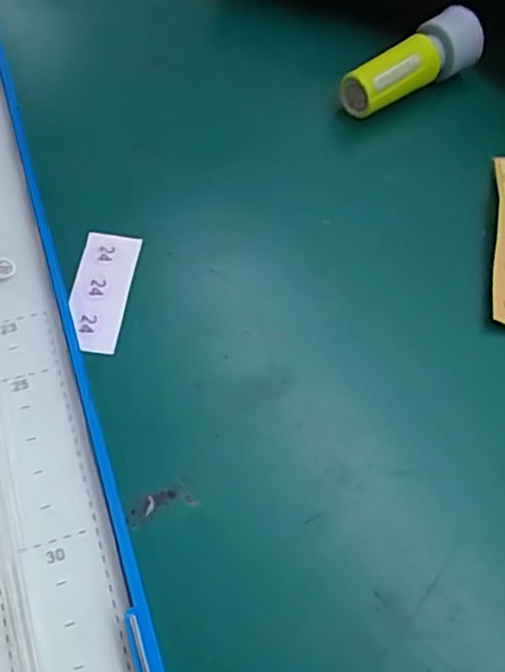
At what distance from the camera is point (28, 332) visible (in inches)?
7.45

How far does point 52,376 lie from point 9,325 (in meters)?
0.02

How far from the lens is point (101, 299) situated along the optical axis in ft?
0.66

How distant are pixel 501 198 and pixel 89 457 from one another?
0.568 feet

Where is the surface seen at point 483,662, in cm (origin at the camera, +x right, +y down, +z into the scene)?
(5.9, 8.4, 15.8)

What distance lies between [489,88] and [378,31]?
0.06 metres

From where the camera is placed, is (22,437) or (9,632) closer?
(9,632)

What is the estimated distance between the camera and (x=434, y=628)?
16.1 centimetres

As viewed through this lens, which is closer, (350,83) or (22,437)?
(22,437)

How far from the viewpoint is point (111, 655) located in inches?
5.75

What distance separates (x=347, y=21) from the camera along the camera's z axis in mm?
287

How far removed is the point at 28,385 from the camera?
180mm

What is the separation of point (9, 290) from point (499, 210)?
6.78 inches

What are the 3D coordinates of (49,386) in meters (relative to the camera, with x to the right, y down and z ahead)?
(-0.059, 0.015, 0.181)

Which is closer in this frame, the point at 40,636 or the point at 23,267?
the point at 40,636

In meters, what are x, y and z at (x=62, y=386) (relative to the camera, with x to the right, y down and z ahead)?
(-0.055, 0.015, 0.182)

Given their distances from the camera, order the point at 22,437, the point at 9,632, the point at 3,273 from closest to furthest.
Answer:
the point at 9,632
the point at 22,437
the point at 3,273

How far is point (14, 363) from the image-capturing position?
0.600 ft

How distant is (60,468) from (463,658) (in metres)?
0.12

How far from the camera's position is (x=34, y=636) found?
147mm

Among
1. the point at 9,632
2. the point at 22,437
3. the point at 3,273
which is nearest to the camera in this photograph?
the point at 9,632

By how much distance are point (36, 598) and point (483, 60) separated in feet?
0.86

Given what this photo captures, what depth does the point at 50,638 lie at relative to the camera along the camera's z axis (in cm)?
14.7
